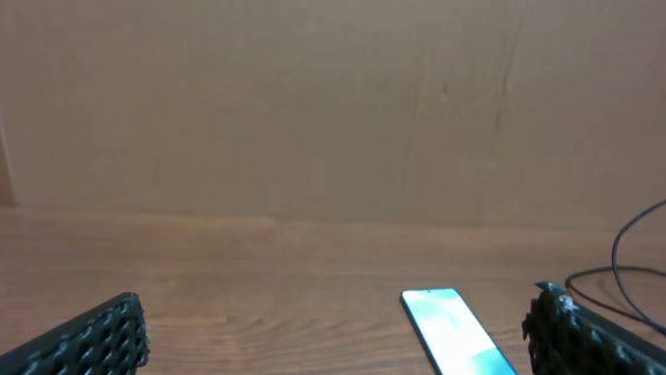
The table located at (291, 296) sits 46 centimetres from the camera.
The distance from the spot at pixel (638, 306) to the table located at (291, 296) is 45 centimetres.
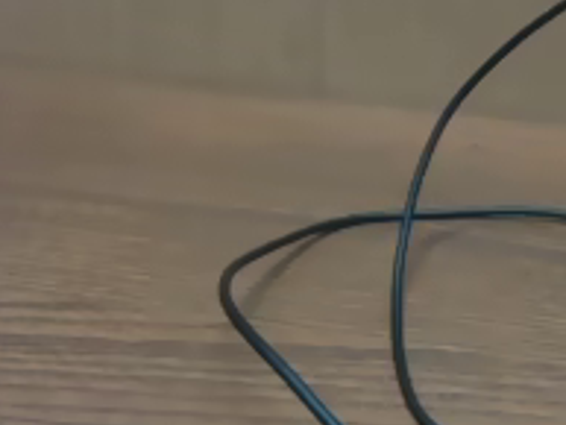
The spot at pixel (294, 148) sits 59 centimetres from the camera.
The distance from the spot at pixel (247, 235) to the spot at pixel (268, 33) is 19 centimetres.
